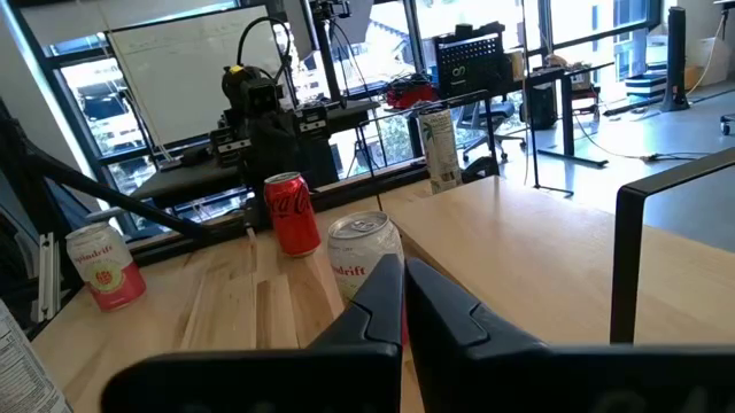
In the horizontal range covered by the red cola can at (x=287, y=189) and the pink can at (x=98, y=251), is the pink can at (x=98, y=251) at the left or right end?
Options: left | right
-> left
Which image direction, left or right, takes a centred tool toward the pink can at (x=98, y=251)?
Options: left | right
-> left
